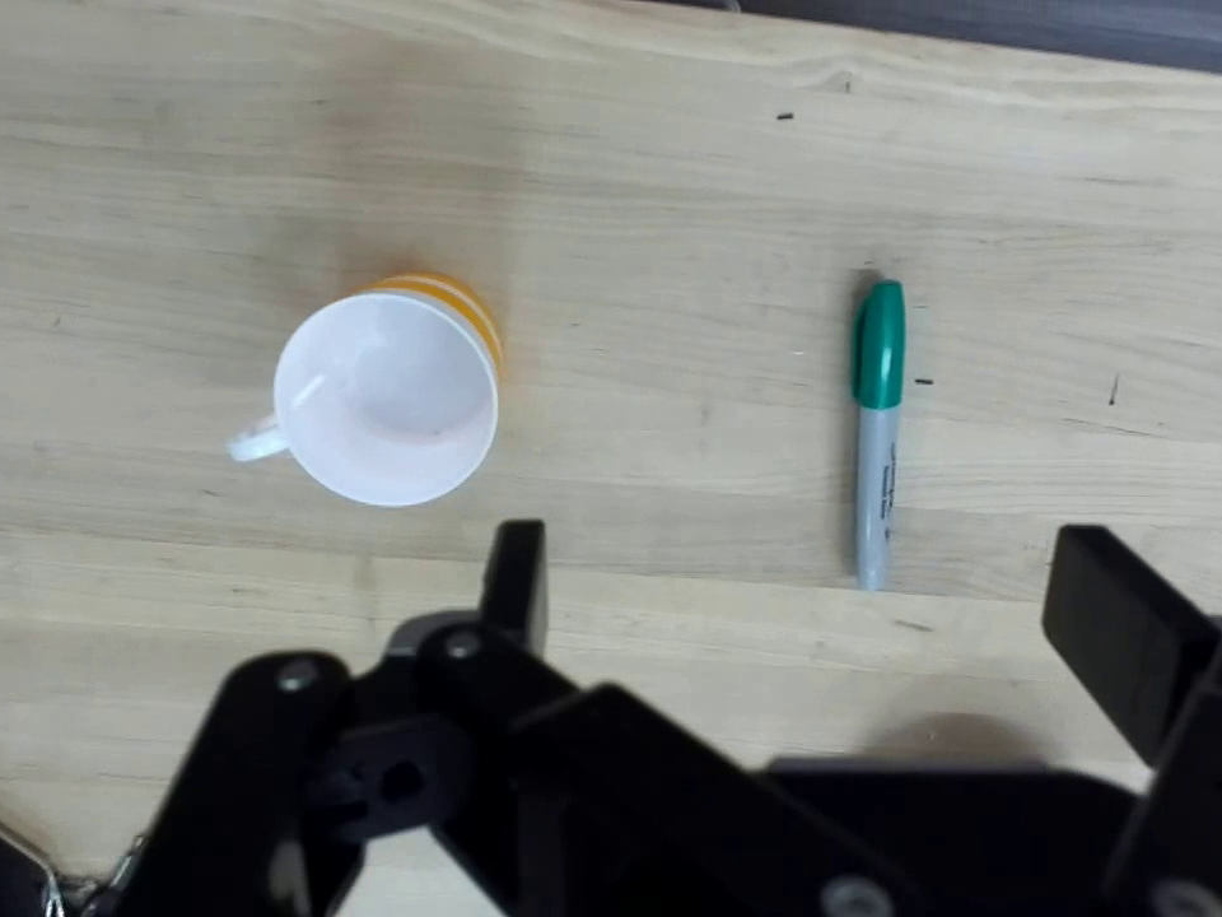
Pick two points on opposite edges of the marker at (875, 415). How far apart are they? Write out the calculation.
Physical size ≈ 13.8 cm
Edge pixels: (866, 588), (882, 282)
Size in pixels = √((882 - 866)² + (588 - 282)²) = 306 px
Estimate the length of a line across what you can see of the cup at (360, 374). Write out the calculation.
Physical size ≈ 7.2 cm
Edge pixels: (284, 349), (497, 421)
Size in pixels = √((497 - 284)² + (421 - 349)²) = 225 px
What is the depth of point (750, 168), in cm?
37.2
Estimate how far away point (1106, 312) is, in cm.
39.9
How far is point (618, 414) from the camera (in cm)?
40.2
